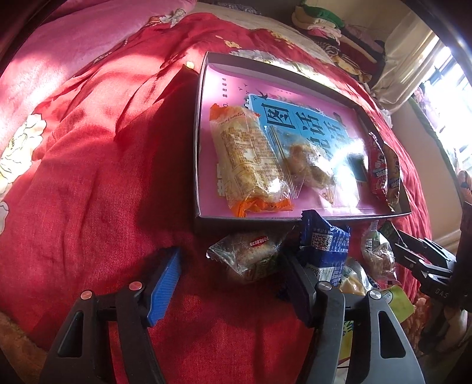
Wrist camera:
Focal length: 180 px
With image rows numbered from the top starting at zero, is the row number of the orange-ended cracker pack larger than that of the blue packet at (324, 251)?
no

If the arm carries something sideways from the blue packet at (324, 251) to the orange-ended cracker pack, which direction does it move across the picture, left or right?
left

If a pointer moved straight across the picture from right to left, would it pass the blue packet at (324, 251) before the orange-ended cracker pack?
yes

